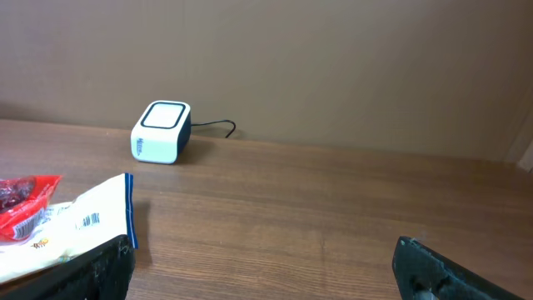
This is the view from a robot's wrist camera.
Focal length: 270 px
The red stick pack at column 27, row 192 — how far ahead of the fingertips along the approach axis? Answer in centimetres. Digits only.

19.1

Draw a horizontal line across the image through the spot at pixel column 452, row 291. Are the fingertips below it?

No

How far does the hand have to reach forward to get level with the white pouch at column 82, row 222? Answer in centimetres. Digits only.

16.3

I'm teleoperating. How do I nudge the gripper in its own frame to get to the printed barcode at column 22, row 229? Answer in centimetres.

25.0 left, 12.0 down, 14.4 forward

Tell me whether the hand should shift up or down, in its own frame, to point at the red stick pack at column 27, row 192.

down

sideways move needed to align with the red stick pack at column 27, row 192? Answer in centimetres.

27.9 left

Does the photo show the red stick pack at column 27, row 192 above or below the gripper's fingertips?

Above

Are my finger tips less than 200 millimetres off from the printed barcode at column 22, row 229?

No

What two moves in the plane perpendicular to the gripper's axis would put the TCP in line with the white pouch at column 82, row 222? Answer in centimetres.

20.2 left, 12.5 down

